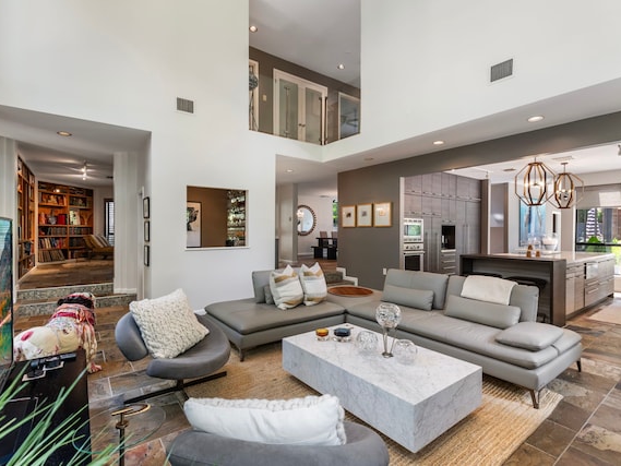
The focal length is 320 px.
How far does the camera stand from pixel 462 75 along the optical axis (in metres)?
4.02

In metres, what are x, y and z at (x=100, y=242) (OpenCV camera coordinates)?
(-6.49, 0.31, 10.17)

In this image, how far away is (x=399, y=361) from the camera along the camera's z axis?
7.96 feet

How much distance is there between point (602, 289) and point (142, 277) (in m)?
8.26

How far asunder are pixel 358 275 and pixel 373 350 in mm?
4731

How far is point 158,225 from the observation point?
15.9 ft

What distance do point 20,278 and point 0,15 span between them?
487 cm

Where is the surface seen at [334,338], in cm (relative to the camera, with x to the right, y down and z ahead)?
(23, 98, 297)

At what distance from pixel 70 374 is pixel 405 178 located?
5.97m

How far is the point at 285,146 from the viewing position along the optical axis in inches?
241

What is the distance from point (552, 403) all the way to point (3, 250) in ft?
12.9

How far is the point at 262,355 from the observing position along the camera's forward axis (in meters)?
3.60

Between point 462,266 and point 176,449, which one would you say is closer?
point 176,449

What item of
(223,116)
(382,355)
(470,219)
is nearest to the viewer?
(382,355)

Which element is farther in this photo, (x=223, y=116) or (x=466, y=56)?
(x=223, y=116)

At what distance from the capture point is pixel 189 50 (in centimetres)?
505

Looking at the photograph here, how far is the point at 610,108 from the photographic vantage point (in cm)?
357

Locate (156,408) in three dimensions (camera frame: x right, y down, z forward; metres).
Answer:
(-1.23, 1.41, 2.61)

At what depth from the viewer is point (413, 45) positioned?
15.2 ft

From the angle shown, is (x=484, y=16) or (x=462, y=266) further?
(x=462, y=266)

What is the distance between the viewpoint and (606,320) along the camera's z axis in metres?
4.85

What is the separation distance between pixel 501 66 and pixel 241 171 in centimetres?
402

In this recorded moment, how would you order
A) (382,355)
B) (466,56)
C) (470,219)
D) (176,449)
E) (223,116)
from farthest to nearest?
(470,219) > (223,116) > (466,56) > (382,355) > (176,449)
